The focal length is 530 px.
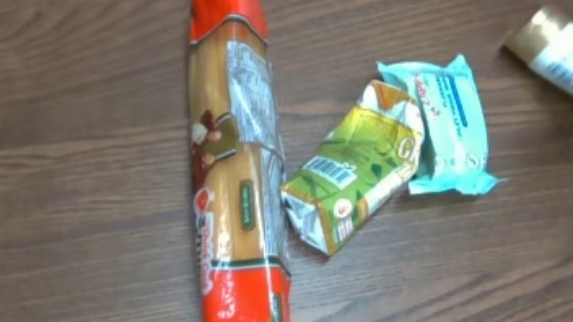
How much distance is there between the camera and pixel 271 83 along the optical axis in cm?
40.3

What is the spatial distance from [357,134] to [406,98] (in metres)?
0.044

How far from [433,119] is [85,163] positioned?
0.869 feet

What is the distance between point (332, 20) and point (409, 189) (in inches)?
6.41

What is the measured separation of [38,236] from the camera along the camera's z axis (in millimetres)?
381

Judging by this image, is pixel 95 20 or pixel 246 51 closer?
pixel 246 51

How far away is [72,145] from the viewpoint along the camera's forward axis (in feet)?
1.336

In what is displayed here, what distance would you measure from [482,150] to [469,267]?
9.0 cm

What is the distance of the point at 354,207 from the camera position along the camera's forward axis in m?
0.355

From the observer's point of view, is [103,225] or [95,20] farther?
[95,20]

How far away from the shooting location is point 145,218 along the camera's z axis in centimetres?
39.2

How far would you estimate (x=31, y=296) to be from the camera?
0.366m

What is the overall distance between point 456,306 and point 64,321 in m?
0.284

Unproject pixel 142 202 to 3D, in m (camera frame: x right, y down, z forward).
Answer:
(-0.108, 0.031, 0.396)

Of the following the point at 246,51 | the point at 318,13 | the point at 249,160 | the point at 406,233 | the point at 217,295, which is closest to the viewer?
the point at 217,295

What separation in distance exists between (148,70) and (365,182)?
20.1 centimetres

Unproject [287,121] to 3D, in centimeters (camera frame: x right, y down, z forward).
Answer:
(0.1, -3.2, 43.0)

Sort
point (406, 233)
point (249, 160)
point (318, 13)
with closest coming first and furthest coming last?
point (249, 160), point (406, 233), point (318, 13)

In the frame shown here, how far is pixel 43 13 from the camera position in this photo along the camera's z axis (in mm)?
445

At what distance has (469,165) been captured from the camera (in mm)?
392

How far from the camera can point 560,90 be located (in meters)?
0.463

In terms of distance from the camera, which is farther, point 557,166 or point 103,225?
point 557,166

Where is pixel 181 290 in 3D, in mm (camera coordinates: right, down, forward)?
(-76, 93, 376)
